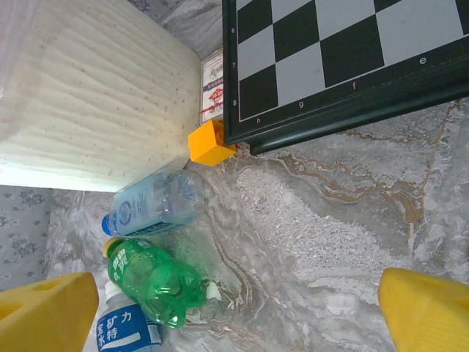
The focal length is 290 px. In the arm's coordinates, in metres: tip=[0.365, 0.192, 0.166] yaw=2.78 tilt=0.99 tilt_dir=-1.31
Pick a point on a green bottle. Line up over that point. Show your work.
Green bottle: pixel (150, 279)
Spot straight below the gripper: (378, 271)
Error right in the image: about -0.193 m
Error up in the image: about -0.005 m
Image right, in the arm's axes = (cos(yaw), sin(yaw)) = (cos(2.78), sin(2.78)) = (-0.935, 0.354)
Image up, in the arm's axes = (-sin(yaw), cos(yaw)) = (-0.354, -0.935)
Move = error right * image right + error up * image up = -0.193 * (-0.935, 0.354) + (-0.005) * (-0.354, -0.935) = (0.182, -0.064) m
Goal = tip + move = (0.365, 0.192) + (0.182, -0.064) = (0.547, 0.128) m
Distance to move = sqrt(0.182^2 + (-0.064)^2) = 0.193 m
Lined up to begin with (within 0.02 m)? 0.193 >= 0.02, so no
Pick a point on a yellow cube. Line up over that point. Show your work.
Yellow cube: pixel (210, 142)
Spot straight below the gripper: (378, 271)
Error right in the image: about -0.129 m
Error up in the image: about 0.126 m
Image right, in the arm's axes = (cos(yaw), sin(yaw)) = (cos(2.78), sin(2.78)) = (-0.935, 0.354)
Image up, in the arm's axes = (-sin(yaw), cos(yaw)) = (-0.354, -0.935)
Move = error right * image right + error up * image up = -0.129 * (-0.935, 0.354) + 0.126 * (-0.354, -0.935) = (0.076, -0.163) m
Goal = tip + move = (0.365, 0.192) + (0.076, -0.163) = (0.441, 0.029) m
Distance to move = sqrt(0.076^2 + (-0.163)^2) = 0.180 m
Lined up to begin with (within 0.02 m)? 0.180 >= 0.02, so no
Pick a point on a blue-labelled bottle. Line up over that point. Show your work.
Blue-labelled bottle: pixel (128, 326)
Spot straight below the gripper: (378, 271)
Error right in the image: about -0.244 m
Error up in the image: about -0.054 m
Image right, in the arm's axes = (cos(yaw), sin(yaw)) = (cos(2.78), sin(2.78)) = (-0.935, 0.354)
Image up, in the arm's axes = (-sin(yaw), cos(yaw)) = (-0.354, -0.935)
Move = error right * image right + error up * image up = -0.244 * (-0.935, 0.354) + (-0.054) * (-0.354, -0.935) = (0.247, -0.036) m
Goal = tip + move = (0.365, 0.192) + (0.247, -0.036) = (0.612, 0.156) m
Distance to move = sqrt(0.247^2 + (-0.036)^2) = 0.250 m
Lined up to begin with (within 0.02 m)? 0.250 >= 0.02, so no
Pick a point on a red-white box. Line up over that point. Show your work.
Red-white box: pixel (212, 83)
Spot straight below the gripper: (378, 271)
Error right in the image: about -0.136 m
Error up in the image: about 0.202 m
Image right, in the arm's axes = (cos(yaw), sin(yaw)) = (cos(2.78), sin(2.78)) = (-0.935, 0.354)
Image up, in the arm's axes = (-sin(yaw), cos(yaw)) = (-0.354, -0.935)
Move = error right * image right + error up * image up = -0.136 * (-0.935, 0.354) + 0.202 * (-0.354, -0.935) = (0.056, -0.237) m
Goal = tip + move = (0.365, 0.192) + (0.056, -0.237) = (0.421, -0.045) m
Distance to move = sqrt(0.056^2 + (-0.237)^2) = 0.244 m
Lined up to begin with (within 0.02 m)? 0.244 >= 0.02, so no
